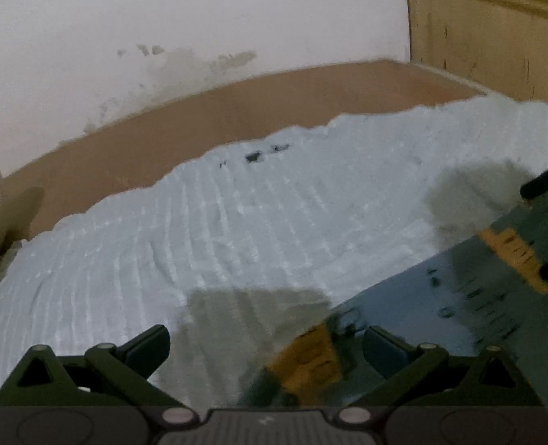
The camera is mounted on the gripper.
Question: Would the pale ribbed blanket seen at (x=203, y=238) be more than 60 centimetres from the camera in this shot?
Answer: No.

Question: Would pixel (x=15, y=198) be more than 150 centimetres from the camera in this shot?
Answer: No.

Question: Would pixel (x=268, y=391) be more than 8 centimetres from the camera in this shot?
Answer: Yes.

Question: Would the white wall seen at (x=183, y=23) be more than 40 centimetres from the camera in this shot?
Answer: Yes.

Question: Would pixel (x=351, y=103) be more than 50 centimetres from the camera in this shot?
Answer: Yes.

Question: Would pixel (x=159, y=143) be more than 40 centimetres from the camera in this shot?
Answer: Yes.

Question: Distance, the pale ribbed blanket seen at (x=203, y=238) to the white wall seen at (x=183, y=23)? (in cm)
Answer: 93.3 centimetres.

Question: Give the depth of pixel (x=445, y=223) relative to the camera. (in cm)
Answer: 22.5 centimetres.

